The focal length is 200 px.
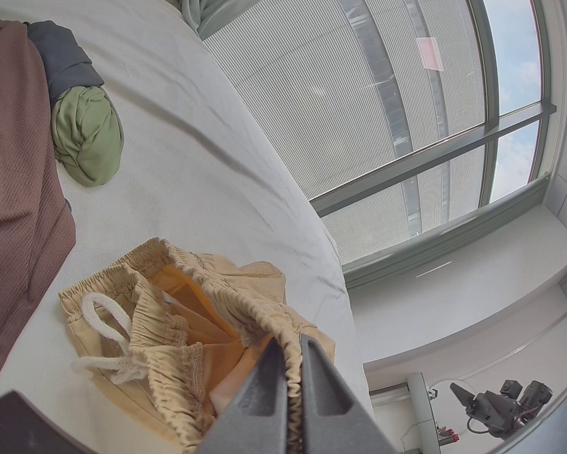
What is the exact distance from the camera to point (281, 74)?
3.177 feet

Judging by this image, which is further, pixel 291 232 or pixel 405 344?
pixel 405 344

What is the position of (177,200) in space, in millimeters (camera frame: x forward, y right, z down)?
(312, -174, -44)

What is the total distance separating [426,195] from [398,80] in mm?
913

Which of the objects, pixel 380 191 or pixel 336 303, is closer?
pixel 336 303

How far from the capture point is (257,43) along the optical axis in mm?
845

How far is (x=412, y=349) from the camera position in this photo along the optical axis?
1510 millimetres

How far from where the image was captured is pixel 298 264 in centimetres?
69.7

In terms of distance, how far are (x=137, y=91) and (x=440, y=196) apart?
1.98m

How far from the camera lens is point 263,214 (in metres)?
0.59

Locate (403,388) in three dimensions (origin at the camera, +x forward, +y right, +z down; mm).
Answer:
(1652, 1316, 1781)

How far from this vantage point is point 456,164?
125.5 centimetres

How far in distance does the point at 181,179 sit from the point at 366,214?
1486 millimetres

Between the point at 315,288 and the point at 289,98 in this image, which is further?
the point at 289,98

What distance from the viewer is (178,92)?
0.41 meters

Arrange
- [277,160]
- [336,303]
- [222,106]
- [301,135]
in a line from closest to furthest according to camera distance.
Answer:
1. [222,106]
2. [336,303]
3. [277,160]
4. [301,135]

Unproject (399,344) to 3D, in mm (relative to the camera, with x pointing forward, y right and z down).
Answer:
(1589, 1090, 1105)

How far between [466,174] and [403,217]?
682 mm

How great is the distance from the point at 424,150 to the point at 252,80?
4.165 feet

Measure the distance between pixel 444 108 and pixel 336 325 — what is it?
1564mm

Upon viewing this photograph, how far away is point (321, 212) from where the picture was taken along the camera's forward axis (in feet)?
4.90

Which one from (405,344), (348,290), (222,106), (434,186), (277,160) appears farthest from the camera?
(348,290)

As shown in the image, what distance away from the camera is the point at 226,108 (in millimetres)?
671
